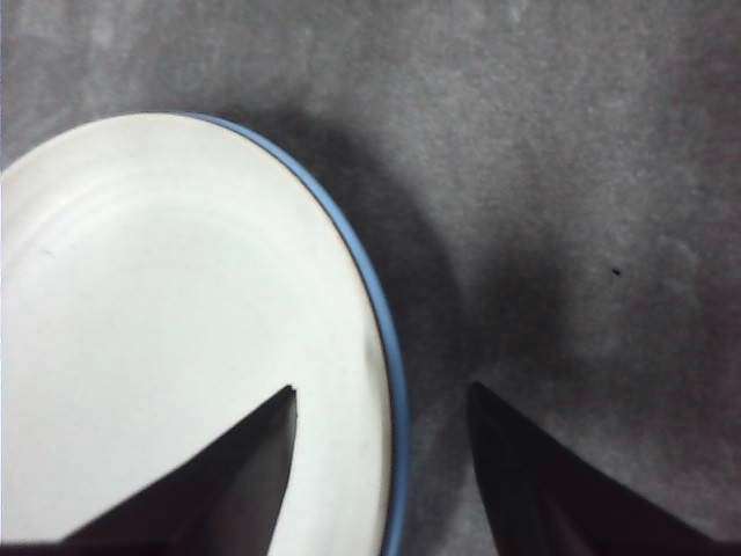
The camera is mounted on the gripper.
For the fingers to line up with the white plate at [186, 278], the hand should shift 2.7 inches left.
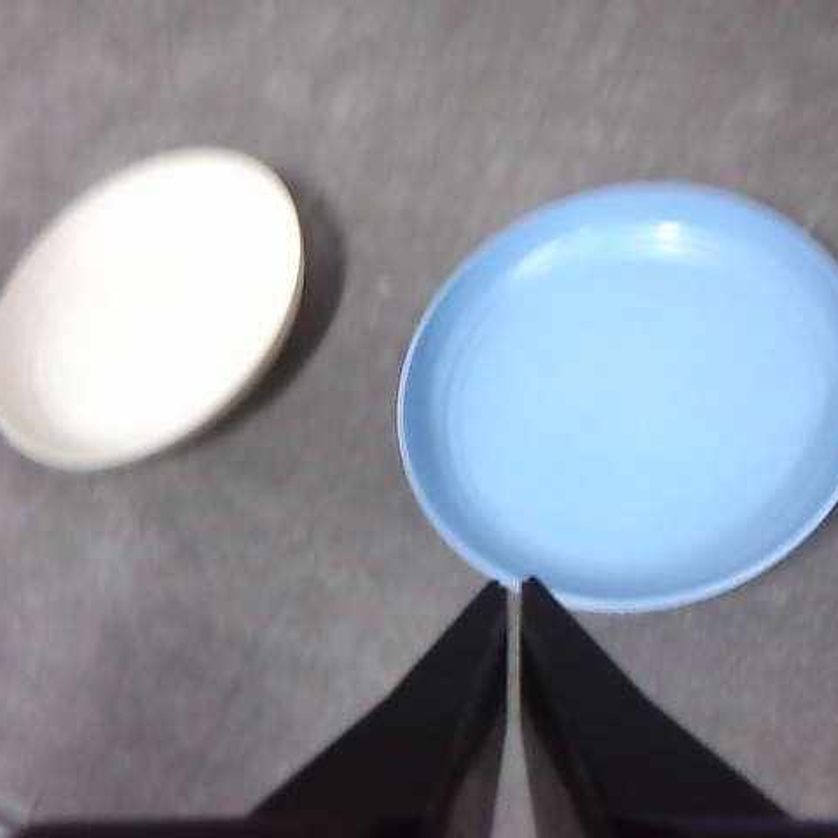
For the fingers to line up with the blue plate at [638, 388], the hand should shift 2.2 inches right.
